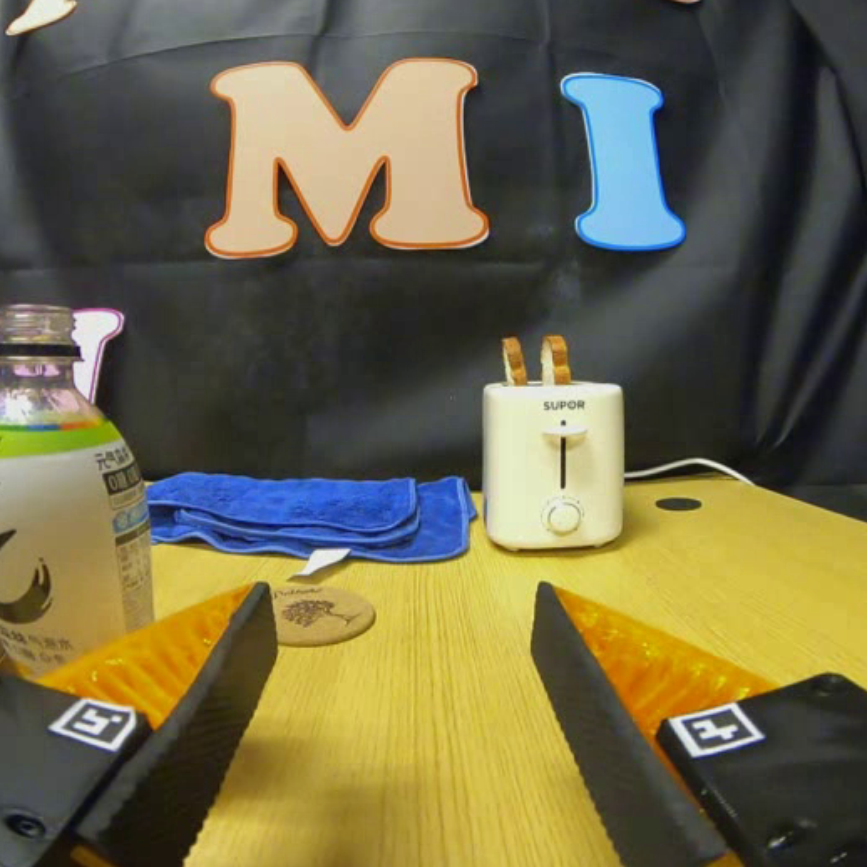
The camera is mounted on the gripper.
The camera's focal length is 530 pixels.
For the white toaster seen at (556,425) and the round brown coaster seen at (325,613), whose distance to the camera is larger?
The white toaster
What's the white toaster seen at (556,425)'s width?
12.8 cm
